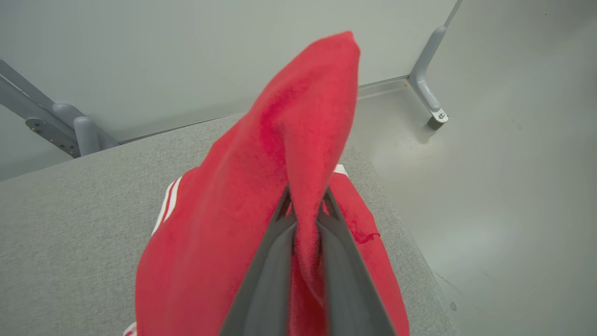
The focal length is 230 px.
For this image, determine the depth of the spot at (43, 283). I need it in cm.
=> 19.1 cm
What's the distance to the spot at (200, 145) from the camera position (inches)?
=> 10.6 in
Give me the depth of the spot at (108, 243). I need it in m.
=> 0.211 m
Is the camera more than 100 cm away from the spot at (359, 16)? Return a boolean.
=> False
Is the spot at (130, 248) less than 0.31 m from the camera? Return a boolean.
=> True
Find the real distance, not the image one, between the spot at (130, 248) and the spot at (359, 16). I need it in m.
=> 0.552 m
